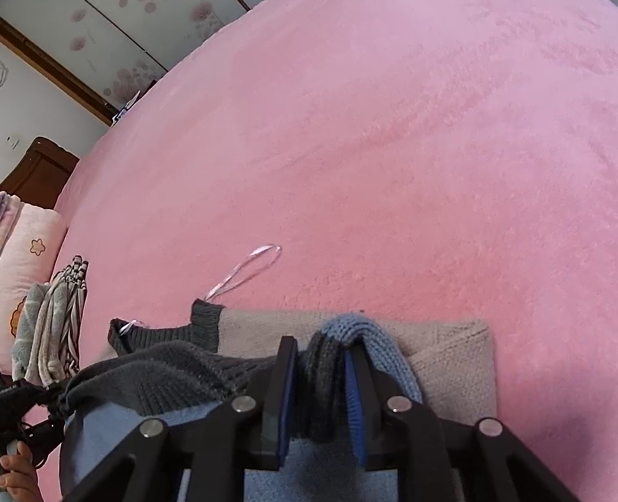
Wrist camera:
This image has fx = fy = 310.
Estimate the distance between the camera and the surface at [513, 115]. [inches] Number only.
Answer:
6.0
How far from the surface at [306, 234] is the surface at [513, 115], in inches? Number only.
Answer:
6.4
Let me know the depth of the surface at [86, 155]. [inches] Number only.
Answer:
54.9
